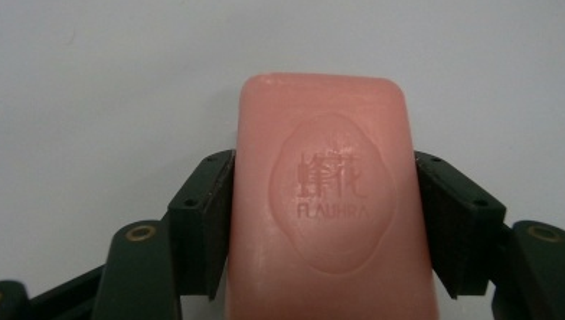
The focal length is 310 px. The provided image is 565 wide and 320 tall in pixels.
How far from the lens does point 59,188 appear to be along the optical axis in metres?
0.10

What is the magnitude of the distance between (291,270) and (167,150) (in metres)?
0.07

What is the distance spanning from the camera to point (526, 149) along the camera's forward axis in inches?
4.73

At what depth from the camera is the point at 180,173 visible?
0.11 m

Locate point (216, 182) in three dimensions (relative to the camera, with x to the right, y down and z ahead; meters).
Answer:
(-0.016, 0.005, 0.075)

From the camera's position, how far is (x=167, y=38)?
0.13 m

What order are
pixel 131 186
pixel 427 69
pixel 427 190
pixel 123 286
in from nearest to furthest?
pixel 123 286, pixel 427 190, pixel 131 186, pixel 427 69

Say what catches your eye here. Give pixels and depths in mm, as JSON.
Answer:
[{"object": "soap bar", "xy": [327, 199], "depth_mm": 71}]

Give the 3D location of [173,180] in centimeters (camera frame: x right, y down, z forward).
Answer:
(-3.8, 0.7, 10.8)

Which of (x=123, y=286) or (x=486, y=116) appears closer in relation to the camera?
(x=123, y=286)

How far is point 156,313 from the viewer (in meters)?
0.05

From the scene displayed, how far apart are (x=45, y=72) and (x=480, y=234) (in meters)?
0.15

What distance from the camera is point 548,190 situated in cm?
11.4

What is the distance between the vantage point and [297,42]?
13.3 cm

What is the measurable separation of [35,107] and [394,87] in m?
0.13

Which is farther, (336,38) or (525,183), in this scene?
(336,38)

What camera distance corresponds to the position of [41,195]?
10.4 centimetres

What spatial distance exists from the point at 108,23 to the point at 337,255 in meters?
0.13
